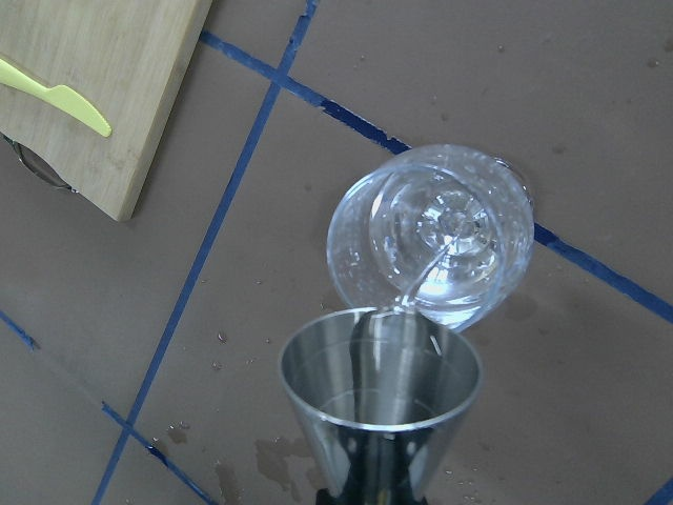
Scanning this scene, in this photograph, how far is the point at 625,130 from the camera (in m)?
0.305

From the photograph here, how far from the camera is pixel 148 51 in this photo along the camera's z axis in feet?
1.352

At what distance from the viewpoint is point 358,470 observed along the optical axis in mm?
155

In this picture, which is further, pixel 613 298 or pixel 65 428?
pixel 65 428

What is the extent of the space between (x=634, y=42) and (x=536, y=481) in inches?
12.08

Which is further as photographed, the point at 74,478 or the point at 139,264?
the point at 74,478

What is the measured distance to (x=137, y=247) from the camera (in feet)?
1.565

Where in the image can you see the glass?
(431, 225)

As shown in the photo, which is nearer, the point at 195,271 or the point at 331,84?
the point at 331,84

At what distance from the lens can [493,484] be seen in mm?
377

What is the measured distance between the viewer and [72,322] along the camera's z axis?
1.745ft

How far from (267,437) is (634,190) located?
1.184 ft

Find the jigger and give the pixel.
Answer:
[378,391]

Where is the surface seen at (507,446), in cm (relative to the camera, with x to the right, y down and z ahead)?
(12.8, 14.4, 36.8)

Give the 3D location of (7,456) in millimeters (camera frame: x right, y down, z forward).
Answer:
(-424, 259, 625)

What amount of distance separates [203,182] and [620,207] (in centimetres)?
32.5

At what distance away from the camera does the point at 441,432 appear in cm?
15.4

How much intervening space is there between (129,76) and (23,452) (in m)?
0.494

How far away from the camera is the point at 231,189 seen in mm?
424
